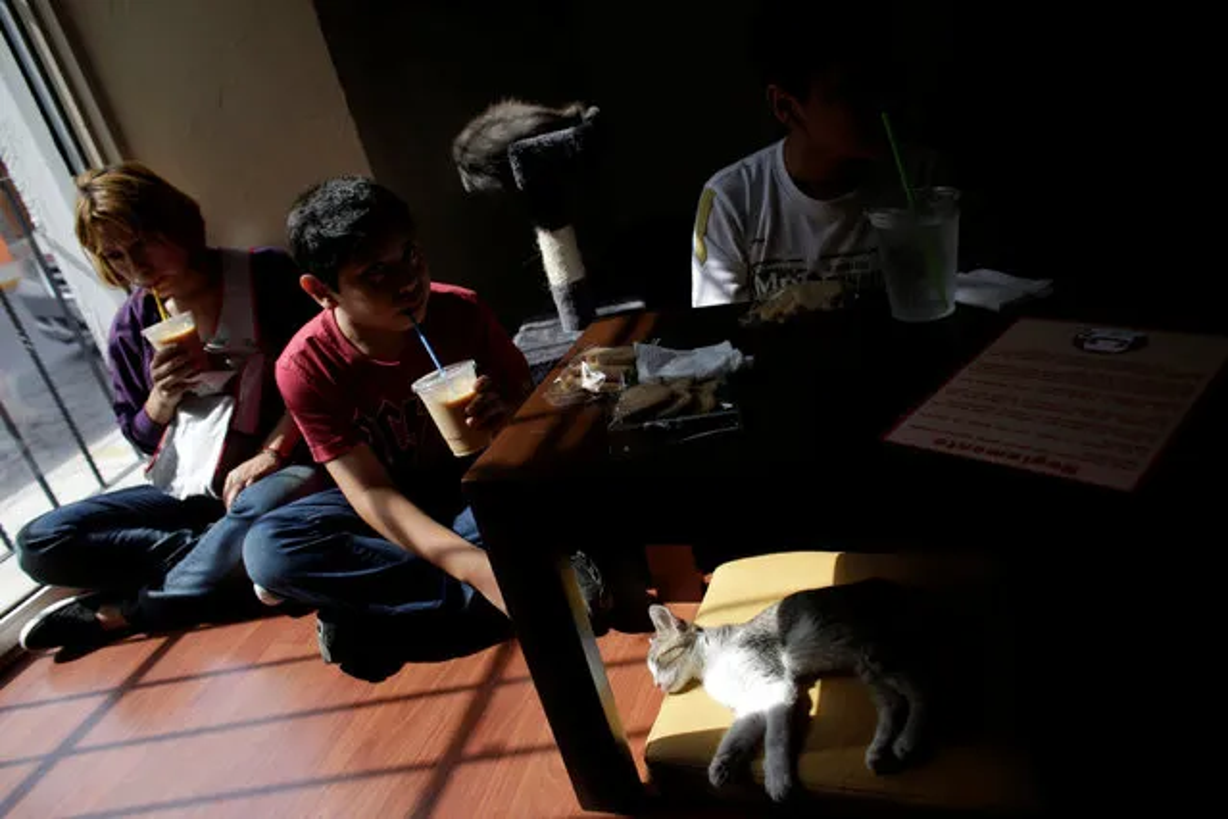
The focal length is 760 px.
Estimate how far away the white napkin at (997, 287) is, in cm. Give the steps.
Edge pixels: (956, 275), (1051, 292)
Real size ≈ 14.5 cm
Apparent size = √((1051 - 956)² + (292 - 275)²) = 97 px
Distance = focal length · real size / apparent size = 760 · 14.5 / 97 = 113.6 cm
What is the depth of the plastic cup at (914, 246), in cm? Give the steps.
Edge pixels: (918, 190), (918, 322)
Real size ≈ 18.3 cm
Apparent size = 322 - 190 = 132 px
Distance = focal length · real size / apparent size = 760 · 18.3 / 132 = 105.4 cm
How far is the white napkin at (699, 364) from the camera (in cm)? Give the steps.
Edge pixels: (635, 362), (751, 359)
Real size ≈ 16.1 cm
Apparent size = √((751 - 635)² + (362 - 359)²) = 116 px
Distance = focal length · real size / apparent size = 760 · 16.1 / 116 = 105.5 cm
